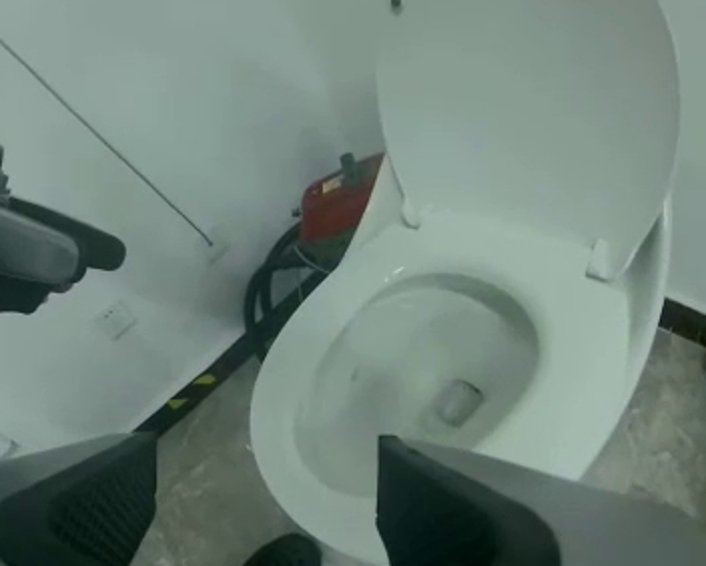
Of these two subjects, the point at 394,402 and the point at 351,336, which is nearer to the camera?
the point at 351,336

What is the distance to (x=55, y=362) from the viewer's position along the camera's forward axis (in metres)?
0.512

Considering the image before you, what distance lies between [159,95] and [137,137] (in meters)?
0.122

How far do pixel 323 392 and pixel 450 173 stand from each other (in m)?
0.347

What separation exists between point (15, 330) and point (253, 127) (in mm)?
841

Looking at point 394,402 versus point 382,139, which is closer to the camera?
point 394,402

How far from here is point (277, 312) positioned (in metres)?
0.928

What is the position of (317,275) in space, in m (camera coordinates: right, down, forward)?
(-0.114, -0.023, 1.007)

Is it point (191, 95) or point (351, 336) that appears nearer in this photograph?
point (351, 336)

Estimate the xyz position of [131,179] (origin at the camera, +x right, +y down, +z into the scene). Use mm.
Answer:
(-511, -258, 571)

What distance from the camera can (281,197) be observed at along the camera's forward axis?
2.970 ft

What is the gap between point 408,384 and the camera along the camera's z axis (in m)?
0.519

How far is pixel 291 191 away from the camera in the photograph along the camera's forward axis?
36.49 inches

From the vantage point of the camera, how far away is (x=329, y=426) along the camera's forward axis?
14.65 inches

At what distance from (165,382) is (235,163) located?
0.686 metres

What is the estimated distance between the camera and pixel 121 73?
1.583ft

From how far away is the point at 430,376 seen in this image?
54.3 cm

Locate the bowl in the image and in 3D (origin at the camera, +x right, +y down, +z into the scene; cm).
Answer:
[444, 358], at (16.5, 13.1, 54.5)

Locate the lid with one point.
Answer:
[534, 53]
